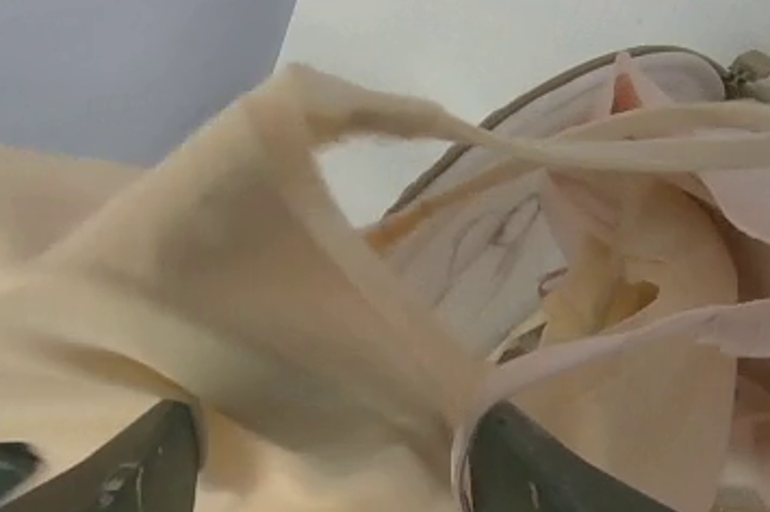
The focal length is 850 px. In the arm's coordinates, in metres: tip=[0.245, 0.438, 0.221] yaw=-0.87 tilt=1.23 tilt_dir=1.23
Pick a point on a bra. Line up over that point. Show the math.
Bra: at (252, 343)
Where the gripper would land: (333, 410)
Gap right in the image ≈ 0.010 m (measured in the arm's xy plane; from this camera angle, the point appears left of the landing spot)
Gap up in the image ≈ 0.011 m
Image right, in the arm's axes = (cos(yaw), sin(yaw)) = (cos(-0.87), sin(-0.87)) = (0.645, -0.764)
Image up, in the arm's axes = (-sin(yaw), cos(yaw)) = (0.764, 0.645)
Move = gap right * image right + gap up * image up = 0.010 * (0.645, -0.764) + 0.011 * (0.764, 0.645) = (0.015, -0.001) m
Target = tip + move = (0.245, 0.438) + (0.015, -0.001) = (0.260, 0.437) m
Distance to move = sqrt(0.015^2 + (-0.001)^2) = 0.015 m
Lined up already (within 0.02 m)? 0.015 < 0.02, so yes
